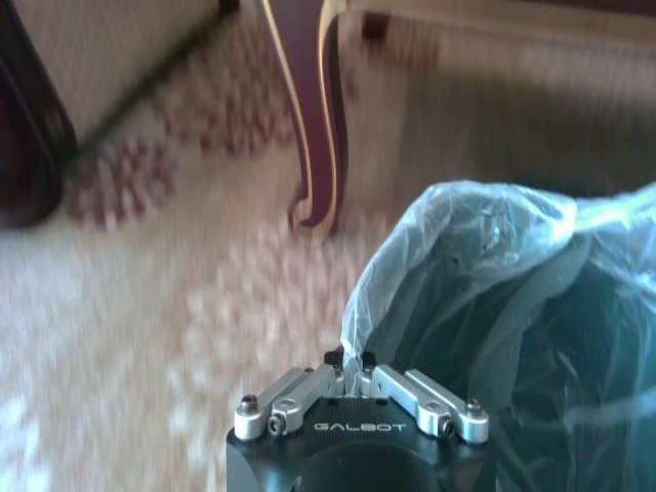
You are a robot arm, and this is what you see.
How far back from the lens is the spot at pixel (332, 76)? 467 mm
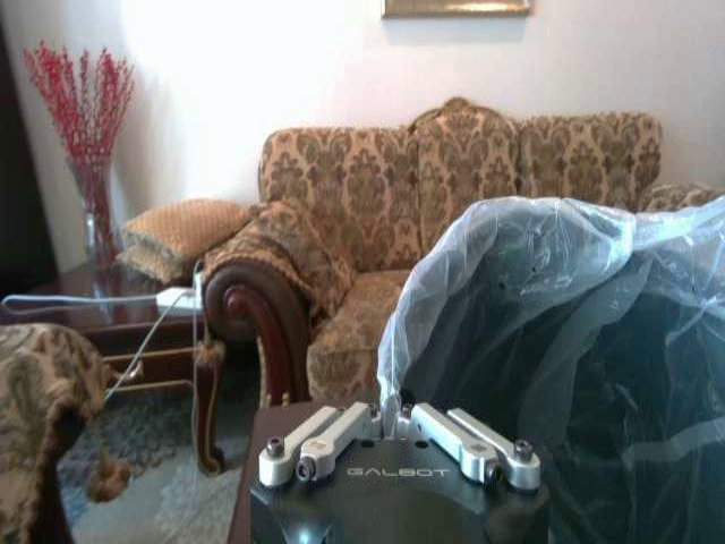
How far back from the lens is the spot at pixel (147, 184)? 1998 mm
